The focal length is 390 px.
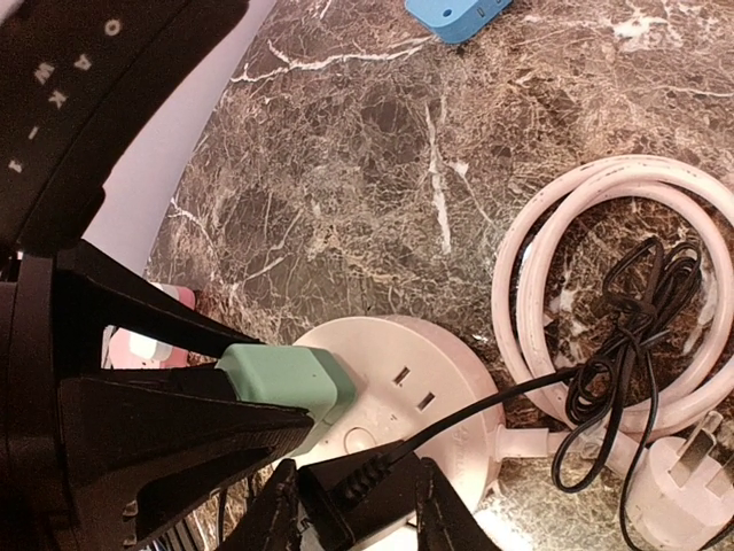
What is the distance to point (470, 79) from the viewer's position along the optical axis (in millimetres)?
180

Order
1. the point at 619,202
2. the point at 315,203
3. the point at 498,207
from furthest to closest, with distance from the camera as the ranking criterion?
the point at 315,203
the point at 498,207
the point at 619,202

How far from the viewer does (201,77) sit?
404 millimetres

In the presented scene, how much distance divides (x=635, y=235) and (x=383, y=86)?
0.17m

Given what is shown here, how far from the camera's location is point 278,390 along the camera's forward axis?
0.11m

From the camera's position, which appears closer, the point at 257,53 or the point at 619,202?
the point at 619,202

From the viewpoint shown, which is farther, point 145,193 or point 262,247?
point 145,193

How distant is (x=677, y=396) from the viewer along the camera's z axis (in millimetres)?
93

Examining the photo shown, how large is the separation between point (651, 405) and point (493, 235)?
3.70 inches

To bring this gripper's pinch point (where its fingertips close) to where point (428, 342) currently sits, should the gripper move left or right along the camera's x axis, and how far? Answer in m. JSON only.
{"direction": "right", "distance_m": 0.024}

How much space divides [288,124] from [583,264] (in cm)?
23.8

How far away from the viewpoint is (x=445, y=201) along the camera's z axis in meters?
0.18

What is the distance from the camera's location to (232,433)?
0.269 feet

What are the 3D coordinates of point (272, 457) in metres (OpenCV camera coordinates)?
(-0.026, 0.055, 0.110)

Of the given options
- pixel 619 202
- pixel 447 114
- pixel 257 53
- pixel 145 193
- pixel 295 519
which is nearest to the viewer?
pixel 295 519

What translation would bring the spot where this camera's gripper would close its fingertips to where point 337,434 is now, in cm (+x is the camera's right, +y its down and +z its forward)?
(-0.8, 1.0, 5.1)

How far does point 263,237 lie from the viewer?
0.909 feet

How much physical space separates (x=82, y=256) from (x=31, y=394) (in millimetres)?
48

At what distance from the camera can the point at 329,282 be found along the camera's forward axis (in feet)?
0.73

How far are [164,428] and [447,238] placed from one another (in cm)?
14.3

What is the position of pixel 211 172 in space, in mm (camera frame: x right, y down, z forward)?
(-146, -104, 369)

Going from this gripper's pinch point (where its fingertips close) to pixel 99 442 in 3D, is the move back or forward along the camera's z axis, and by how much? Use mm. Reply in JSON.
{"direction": "back", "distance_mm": 42}

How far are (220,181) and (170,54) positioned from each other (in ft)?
1.10

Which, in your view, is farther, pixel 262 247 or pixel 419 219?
pixel 262 247

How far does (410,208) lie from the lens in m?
0.19

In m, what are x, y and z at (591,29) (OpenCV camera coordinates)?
(0.111, -0.116, 0.137)

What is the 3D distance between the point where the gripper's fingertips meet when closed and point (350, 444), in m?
0.05
